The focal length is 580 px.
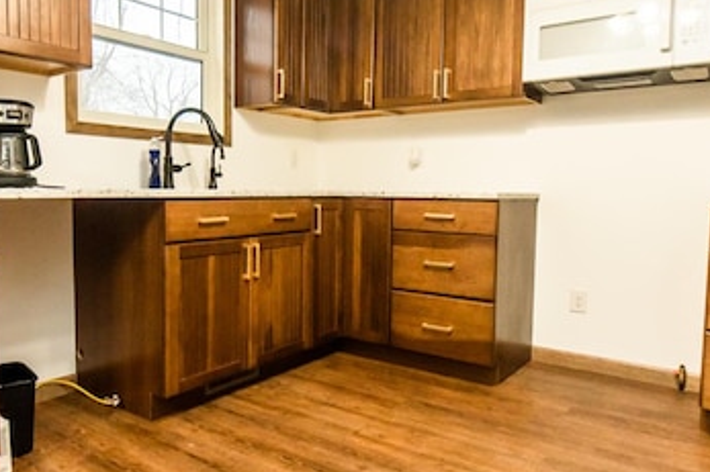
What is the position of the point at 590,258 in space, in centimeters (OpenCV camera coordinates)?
(115, 11, 307)

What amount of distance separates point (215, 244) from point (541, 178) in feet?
5.88

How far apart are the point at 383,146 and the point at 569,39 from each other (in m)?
1.27

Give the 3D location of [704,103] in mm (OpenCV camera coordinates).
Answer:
(1519, -595, 2765)

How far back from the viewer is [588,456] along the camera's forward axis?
6.88 ft

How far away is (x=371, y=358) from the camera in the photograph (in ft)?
10.3

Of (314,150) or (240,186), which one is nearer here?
(240,186)

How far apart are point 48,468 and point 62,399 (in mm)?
638

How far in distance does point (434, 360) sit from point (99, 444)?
1624mm

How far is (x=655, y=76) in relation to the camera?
266 centimetres

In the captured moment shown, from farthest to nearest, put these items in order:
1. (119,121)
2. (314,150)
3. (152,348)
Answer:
(314,150) → (119,121) → (152,348)

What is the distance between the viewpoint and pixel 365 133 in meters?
3.71

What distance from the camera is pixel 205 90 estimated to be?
3026 millimetres

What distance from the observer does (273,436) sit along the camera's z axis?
2.09 metres

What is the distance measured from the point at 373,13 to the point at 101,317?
85.9 inches

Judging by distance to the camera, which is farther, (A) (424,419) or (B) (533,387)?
(B) (533,387)

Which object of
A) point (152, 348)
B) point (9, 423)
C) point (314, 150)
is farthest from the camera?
point (314, 150)

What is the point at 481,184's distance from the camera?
3.33m

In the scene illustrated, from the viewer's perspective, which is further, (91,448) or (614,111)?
(614,111)

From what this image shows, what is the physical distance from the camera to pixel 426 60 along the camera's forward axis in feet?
10.1

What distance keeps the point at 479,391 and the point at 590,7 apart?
1.75m

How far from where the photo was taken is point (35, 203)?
7.37 ft

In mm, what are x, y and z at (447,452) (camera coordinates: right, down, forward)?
(299, 741, 2056)
